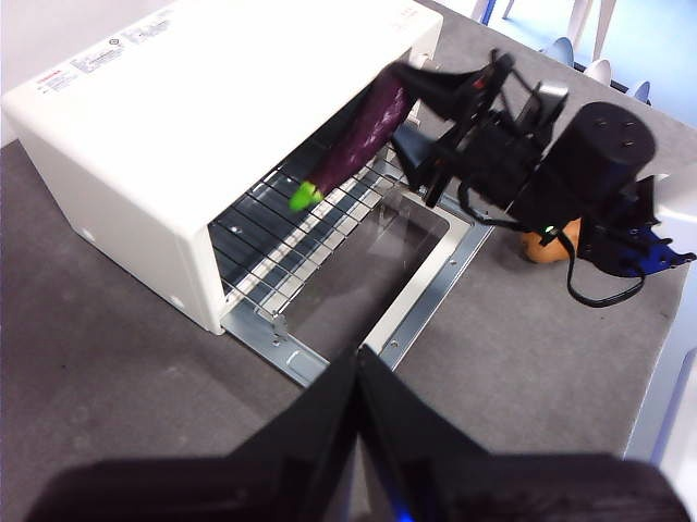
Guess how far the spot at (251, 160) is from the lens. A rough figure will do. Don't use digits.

Thirty-seven centimetres

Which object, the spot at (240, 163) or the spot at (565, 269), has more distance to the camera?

The spot at (565, 269)

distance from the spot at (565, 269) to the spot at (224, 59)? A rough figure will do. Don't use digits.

Forty-five centimetres

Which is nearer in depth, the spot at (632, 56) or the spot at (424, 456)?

The spot at (424, 456)

